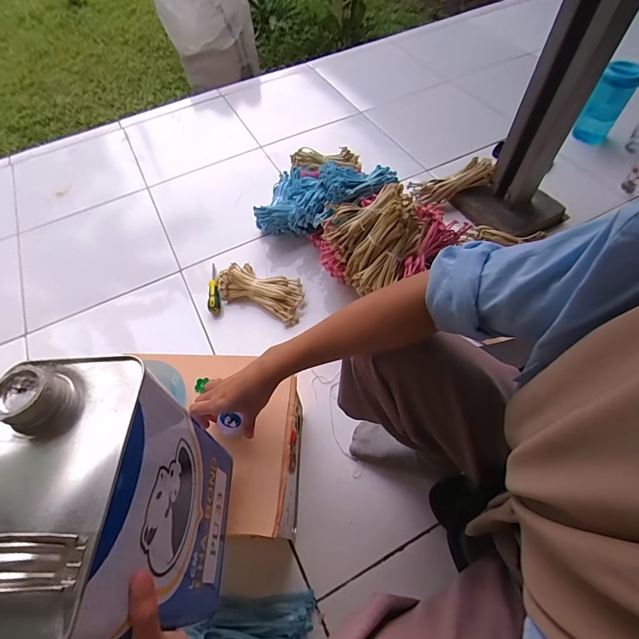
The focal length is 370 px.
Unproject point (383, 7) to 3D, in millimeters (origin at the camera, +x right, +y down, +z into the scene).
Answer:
(375, -1840, 2195)

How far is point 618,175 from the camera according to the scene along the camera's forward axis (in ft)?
3.373

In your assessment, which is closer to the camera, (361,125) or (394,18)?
(361,125)

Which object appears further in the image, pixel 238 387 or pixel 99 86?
pixel 99 86

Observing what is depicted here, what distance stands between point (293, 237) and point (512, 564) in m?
0.827

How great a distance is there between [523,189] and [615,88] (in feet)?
1.351

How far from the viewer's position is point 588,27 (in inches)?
23.59

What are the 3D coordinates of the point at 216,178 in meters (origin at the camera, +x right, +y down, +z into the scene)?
(-0.328, -0.451, 1.185)

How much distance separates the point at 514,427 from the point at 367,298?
0.574ft

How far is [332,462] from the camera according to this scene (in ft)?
2.309

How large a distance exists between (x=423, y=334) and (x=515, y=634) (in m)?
0.303

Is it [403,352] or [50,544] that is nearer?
[50,544]

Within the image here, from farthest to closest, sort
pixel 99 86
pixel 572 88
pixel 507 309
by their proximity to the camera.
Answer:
pixel 99 86 > pixel 572 88 > pixel 507 309

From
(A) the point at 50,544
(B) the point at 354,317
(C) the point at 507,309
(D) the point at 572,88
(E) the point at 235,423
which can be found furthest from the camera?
(D) the point at 572,88

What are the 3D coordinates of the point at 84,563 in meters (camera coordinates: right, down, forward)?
(-0.127, 0.131, 0.200)

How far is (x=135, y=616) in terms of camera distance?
0.751ft

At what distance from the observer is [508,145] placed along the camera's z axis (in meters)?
0.899

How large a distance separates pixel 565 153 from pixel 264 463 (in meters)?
1.150

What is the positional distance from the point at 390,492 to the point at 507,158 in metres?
0.806

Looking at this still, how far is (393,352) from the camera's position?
0.402m

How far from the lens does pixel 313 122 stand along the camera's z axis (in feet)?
5.330

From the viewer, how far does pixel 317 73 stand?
4.721 ft

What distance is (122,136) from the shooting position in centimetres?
132.7
